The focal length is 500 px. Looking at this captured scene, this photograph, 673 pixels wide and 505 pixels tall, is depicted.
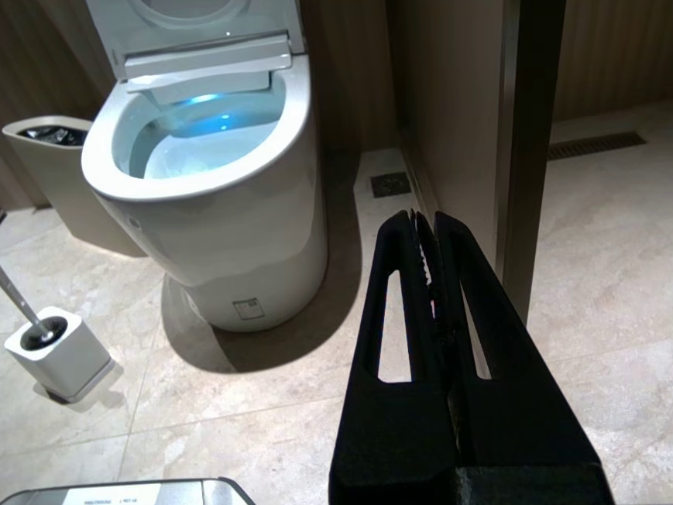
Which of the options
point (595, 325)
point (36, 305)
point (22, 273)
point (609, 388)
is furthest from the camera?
point (22, 273)

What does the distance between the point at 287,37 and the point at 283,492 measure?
0.822 metres

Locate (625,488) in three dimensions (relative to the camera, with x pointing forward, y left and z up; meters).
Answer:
(0.660, -0.401, -0.329)

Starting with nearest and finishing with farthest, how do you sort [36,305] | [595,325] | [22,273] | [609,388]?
1. [609,388]
2. [595,325]
3. [36,305]
4. [22,273]

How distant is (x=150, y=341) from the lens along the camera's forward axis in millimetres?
1058

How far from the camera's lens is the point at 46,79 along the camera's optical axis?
1.298 m

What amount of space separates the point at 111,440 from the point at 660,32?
1575 mm

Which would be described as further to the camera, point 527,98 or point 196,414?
point 196,414

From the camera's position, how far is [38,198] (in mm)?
1521

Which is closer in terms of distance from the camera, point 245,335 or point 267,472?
point 267,472

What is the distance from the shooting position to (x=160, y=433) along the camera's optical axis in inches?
35.14

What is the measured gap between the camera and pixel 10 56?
1259 millimetres

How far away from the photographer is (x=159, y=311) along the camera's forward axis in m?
1.118

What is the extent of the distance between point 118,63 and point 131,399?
64.2 centimetres

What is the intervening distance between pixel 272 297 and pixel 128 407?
12.58 inches

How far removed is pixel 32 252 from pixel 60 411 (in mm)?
566

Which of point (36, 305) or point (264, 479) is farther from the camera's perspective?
point (36, 305)

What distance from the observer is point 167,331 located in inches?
42.10

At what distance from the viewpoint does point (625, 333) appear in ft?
2.754

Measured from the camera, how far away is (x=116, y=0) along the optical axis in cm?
94.8

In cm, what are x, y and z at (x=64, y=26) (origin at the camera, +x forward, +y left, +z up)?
(122.1, 62.8, 52.5)

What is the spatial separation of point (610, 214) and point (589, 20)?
0.532 meters

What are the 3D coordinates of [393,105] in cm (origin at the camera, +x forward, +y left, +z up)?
(137.9, -15.8, 40.8)
